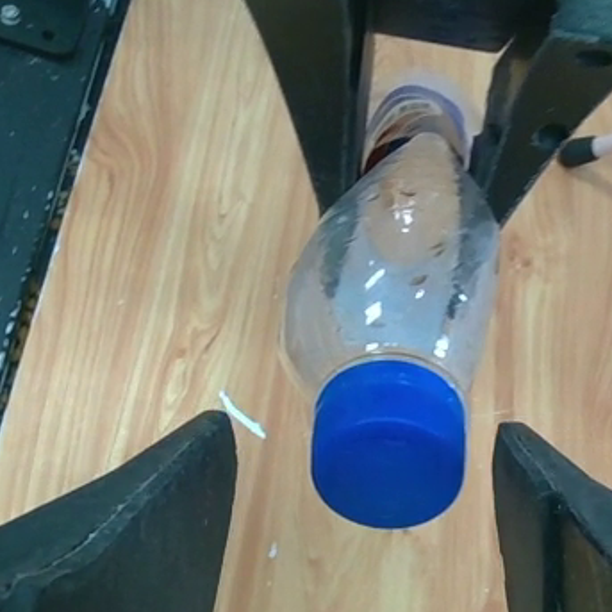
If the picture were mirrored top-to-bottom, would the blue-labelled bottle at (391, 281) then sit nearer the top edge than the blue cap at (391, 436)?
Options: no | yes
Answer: no
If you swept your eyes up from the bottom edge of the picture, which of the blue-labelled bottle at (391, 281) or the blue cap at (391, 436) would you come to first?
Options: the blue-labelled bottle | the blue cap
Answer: the blue cap
